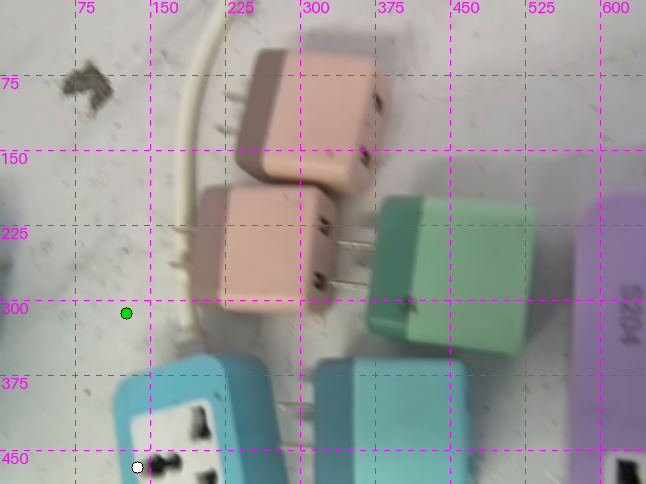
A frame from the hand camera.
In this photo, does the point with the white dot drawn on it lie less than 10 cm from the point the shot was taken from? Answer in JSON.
{"estimate": false}

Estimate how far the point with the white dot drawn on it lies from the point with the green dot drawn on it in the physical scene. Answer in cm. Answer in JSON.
{"estimate_cm": 7.1}

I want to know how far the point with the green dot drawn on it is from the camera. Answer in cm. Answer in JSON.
{"estimate_cm": 24.0}

